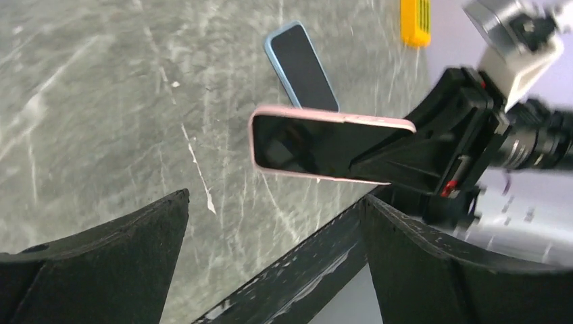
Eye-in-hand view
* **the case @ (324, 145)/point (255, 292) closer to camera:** The case @ (324, 145).
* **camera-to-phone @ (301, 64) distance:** 40.7 centimeters.
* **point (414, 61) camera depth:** 63.5 centimeters.
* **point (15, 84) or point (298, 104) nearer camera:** Point (15, 84).
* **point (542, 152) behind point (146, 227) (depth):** 12.3 centimeters.
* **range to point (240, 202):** 36.3 centimeters.
